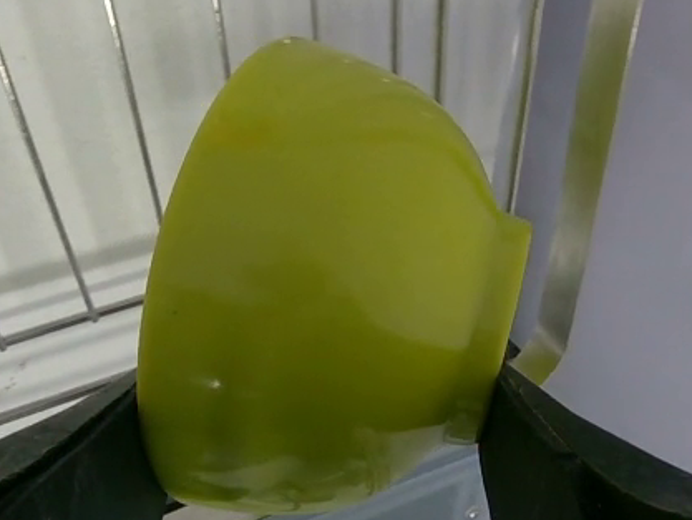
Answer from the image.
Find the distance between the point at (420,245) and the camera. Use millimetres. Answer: The point at (420,245) sits about 115 millimetres away.
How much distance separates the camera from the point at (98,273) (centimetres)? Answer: Somewhere near 24.0 centimetres.
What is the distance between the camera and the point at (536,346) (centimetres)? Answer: The depth is 21.4 centimetres.
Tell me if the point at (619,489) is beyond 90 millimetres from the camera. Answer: No
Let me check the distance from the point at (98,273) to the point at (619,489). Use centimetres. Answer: Roughly 20.8 centimetres in a straight line.
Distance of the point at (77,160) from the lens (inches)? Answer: The depth is 8.5 inches.
